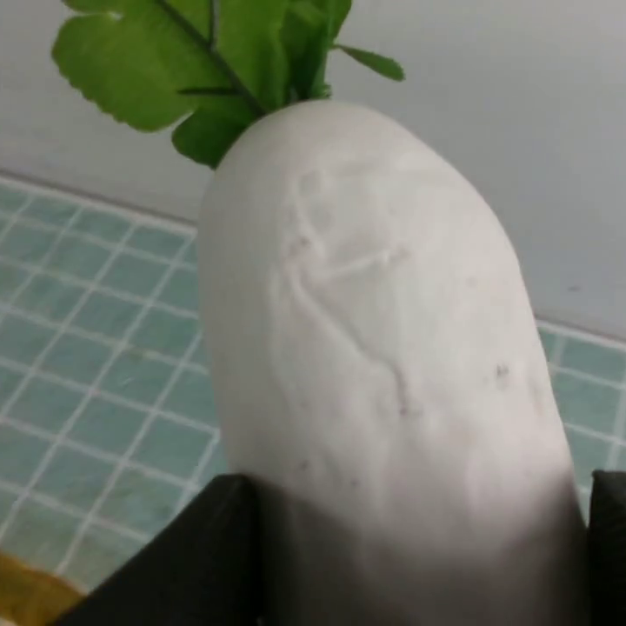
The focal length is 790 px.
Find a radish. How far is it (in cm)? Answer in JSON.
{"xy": [362, 296], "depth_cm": 9.6}
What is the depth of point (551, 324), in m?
0.539
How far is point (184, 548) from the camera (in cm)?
9.2
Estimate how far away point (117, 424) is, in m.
0.514
